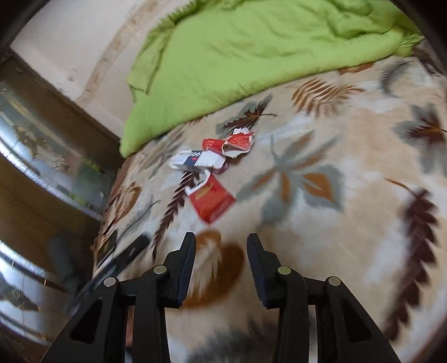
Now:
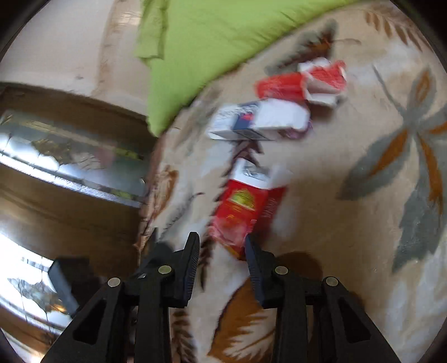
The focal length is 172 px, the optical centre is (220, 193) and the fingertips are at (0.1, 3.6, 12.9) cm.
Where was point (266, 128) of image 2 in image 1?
[202, 166]
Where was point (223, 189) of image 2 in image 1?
[174, 199]
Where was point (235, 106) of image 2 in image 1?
[190, 151]
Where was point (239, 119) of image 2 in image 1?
[190, 159]
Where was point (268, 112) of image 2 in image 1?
[204, 157]
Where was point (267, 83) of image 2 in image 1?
[208, 141]
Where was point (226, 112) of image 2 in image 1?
[184, 153]
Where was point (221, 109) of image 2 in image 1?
[182, 150]
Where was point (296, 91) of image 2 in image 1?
[219, 149]
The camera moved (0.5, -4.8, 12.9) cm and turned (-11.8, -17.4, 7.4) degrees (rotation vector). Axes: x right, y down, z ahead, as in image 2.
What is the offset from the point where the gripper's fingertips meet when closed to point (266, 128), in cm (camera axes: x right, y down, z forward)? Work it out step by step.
Match in image 1: (202, 166)
Lens distortion: too large to triangulate
Depth by eye ≈ 13.2 cm
Right of the camera ≈ 3.8 cm
Down from the camera ≈ -5.4 cm
From the fingertips = (right, down, depth) − fingertips = (3.8, -5.4, 13.2) − (0.1, 3.6, 12.9) = (3.7, -9.0, 0.3) cm
Between the fingers? no
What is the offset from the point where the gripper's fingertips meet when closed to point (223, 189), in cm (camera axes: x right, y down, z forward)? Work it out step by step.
Match in image 1: (174, 199)
Lens distortion: small
With the camera's turn undone = (174, 199) rotated by (11.8, 17.4, -7.4) degrees = (226, 166)
Parallax in y = 166 − 189 = -23 px
Pixels from centre = 166 − 193 = -27 px
Depth = (focal length × move down − pixels from centre × move ahead) ÷ parallax = (172 × (-4.8) − (-27) × 12.9) ÷ (-23) = (-825.6 − (-348.3)) ÷ (-23) = -477.3 ÷ (-23) = 20.8 cm
Right of the camera = (x − centre x) × depth ÷ focal length = (223 − 220) × 20.8 ÷ 172 = 0.4 cm
Down from the camera = (y − centre y) × depth ÷ focal length = (189 − 193) × 20.8 ÷ 172 = -0.5 cm
From the fingertips = (right, down, depth) − fingertips = (0.4, -0.5, 20.8) − (0.1, 3.6, 12.9) = (0.3, -4.1, 7.9) cm
Between the fingers? no
